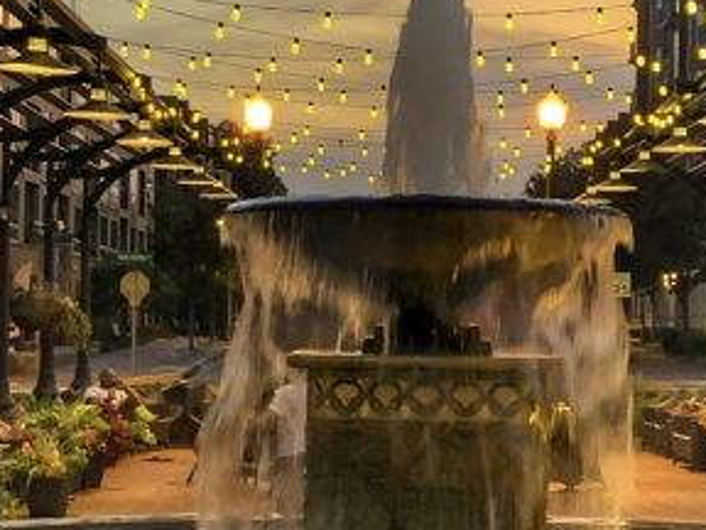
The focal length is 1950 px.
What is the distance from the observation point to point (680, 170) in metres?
36.7

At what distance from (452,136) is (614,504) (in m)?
5.99

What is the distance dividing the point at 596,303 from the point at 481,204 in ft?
8.87

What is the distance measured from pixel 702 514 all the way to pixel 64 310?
12.5 m

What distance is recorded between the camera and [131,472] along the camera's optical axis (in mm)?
26021

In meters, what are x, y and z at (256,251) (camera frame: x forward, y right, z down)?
(11.07, -0.55, -0.08)

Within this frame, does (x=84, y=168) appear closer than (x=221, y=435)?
No

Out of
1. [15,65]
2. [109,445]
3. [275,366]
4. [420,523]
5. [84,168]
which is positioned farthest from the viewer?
[84,168]

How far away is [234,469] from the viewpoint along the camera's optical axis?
42.4ft

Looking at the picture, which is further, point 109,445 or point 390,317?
point 109,445

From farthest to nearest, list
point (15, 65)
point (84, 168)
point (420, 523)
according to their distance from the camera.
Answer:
1. point (84, 168)
2. point (15, 65)
3. point (420, 523)

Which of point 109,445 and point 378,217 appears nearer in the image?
point 378,217

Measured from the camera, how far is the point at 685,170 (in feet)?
123

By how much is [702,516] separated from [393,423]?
10945 mm

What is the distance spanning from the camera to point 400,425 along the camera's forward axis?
10.3 meters

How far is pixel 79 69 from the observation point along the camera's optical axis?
79.6ft

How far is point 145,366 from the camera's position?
71.9m

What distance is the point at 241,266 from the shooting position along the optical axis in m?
11.5

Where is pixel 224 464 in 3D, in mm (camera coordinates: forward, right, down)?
(13004, -848, 1319)

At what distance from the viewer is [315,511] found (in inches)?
410

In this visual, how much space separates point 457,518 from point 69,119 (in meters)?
17.9

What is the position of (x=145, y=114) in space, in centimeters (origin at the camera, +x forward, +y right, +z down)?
(2779, -294, -214)

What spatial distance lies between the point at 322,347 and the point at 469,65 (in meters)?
1.92
